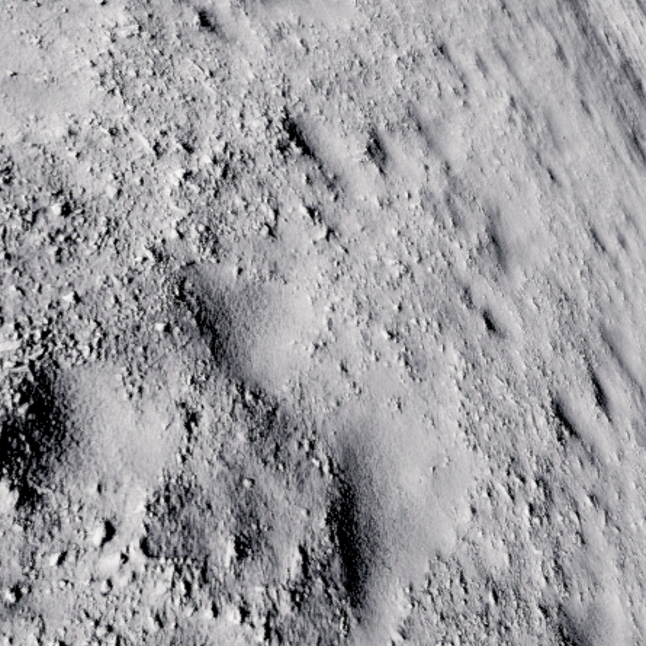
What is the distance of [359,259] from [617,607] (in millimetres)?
4113

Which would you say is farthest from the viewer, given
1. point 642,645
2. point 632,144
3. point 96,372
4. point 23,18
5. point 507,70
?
point 632,144

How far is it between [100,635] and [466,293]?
409 centimetres

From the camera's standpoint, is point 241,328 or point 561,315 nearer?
point 241,328

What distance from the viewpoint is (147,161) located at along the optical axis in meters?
3.57

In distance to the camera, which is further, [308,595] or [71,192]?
[71,192]

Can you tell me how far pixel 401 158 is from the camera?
533cm

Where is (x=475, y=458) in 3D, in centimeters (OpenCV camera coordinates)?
(137, 120, 403)

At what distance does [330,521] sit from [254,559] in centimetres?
56

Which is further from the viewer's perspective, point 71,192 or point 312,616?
point 71,192

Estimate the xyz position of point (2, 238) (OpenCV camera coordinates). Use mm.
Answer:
(-1787, -480, 2864)

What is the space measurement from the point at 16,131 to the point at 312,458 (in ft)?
9.34

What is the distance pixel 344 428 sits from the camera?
348cm

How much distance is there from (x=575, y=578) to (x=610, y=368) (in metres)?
3.11

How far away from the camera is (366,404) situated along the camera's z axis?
12.0ft

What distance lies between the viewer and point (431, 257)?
4.87 metres

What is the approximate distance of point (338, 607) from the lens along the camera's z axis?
9.51 feet

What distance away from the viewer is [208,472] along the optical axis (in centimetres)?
287

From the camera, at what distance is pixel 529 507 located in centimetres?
411

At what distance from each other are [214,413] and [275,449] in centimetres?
46

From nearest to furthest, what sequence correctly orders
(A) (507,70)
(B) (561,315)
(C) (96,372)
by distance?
(C) (96,372)
(B) (561,315)
(A) (507,70)

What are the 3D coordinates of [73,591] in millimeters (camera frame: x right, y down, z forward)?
(-1129, 1236, 2332)

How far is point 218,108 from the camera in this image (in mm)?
4146
